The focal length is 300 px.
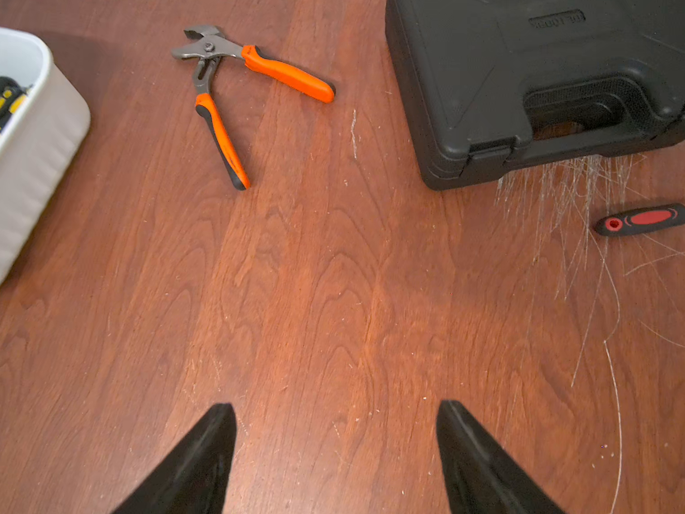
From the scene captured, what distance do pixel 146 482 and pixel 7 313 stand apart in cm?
33.1

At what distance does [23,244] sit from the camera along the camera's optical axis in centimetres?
26.8

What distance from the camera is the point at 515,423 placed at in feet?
0.760

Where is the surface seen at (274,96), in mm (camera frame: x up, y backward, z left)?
(156, -312, 71)

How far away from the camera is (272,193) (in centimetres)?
28.7

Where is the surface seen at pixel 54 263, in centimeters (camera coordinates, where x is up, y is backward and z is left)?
(-0.5, -28.1, 27.0)

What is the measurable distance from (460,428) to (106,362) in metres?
0.296

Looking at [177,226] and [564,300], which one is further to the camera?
[177,226]

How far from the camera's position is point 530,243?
262mm

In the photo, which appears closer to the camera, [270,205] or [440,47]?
[440,47]

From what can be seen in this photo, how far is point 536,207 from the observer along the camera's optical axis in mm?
268

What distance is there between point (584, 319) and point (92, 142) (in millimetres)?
489

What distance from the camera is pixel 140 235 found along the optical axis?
0.284 metres

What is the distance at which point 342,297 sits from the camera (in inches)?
10.26

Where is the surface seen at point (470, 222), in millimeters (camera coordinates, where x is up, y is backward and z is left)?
(29, -269, -114)

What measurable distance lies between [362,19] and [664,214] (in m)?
0.333

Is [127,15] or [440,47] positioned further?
[127,15]

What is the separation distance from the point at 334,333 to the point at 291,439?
0.081 m

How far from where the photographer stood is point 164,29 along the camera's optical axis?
34.4cm

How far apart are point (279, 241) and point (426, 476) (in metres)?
0.210

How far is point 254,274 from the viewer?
0.884 feet
